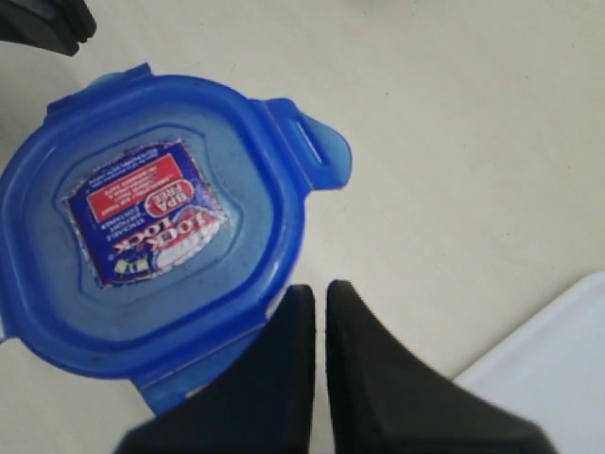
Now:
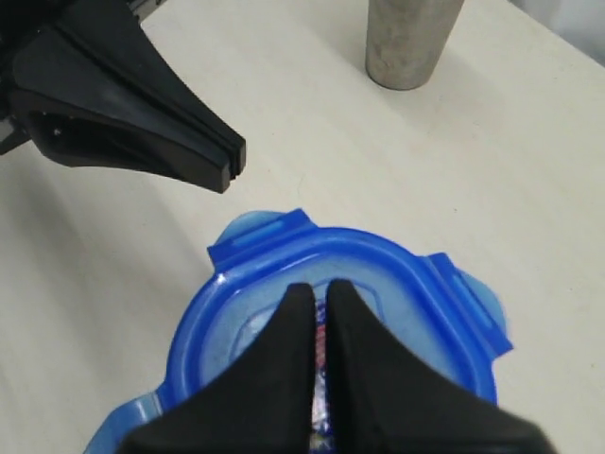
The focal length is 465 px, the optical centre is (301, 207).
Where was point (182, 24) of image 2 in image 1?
out of view
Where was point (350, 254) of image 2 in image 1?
[183, 101]
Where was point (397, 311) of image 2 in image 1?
[223, 152]
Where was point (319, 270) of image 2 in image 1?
[151, 117]
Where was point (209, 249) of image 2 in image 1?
[48, 105]
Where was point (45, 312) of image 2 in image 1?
out of view
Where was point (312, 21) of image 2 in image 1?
out of view
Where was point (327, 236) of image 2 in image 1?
[161, 84]
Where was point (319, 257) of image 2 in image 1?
[152, 105]
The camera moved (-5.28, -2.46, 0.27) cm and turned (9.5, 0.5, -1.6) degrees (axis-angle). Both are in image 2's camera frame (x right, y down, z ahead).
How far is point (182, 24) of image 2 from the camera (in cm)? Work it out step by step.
Match in image 1: out of view, so can't triangulate
Depth by eye ≈ 46.4 cm
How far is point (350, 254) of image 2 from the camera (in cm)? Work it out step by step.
Match in image 1: (183, 101)
Lens distortion: small
With the camera's turn undone = (183, 101) rotated by (-9.5, -0.5, 1.6) degrees = (183, 176)
Shift in x = 183 - 350 = -167 px
Pixels from centre = 183 - 301 = -118 px
Depth = (focal length · move right - pixels from centre · move ahead) / shift = (465 · (-5.28) - (-118) · 0.27) / (-167) = (-2455.2 - (-31.86)) / (-167) = -2423.34 / (-167) = 14.5 cm
